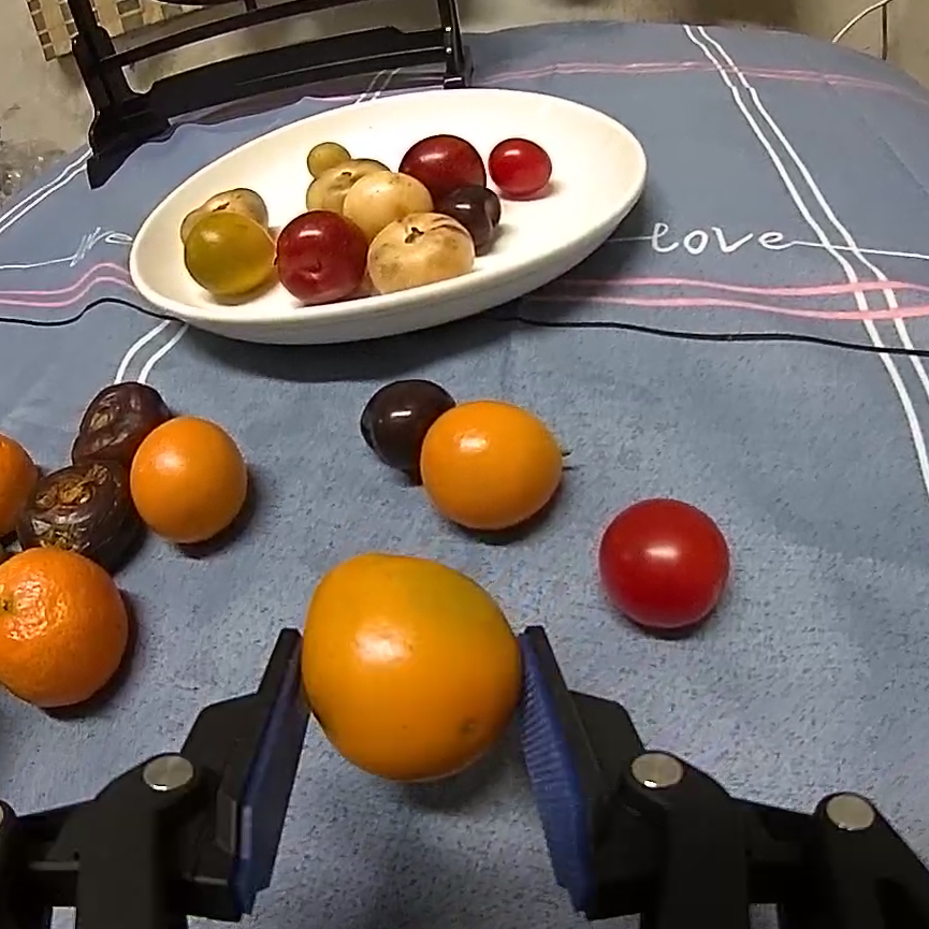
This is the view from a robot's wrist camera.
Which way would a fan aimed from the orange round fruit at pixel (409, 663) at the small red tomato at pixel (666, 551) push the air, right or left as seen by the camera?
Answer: Right
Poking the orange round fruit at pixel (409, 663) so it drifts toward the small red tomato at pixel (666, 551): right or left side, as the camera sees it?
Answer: Left
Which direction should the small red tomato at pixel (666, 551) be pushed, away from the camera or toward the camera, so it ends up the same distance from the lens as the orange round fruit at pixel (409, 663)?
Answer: Toward the camera
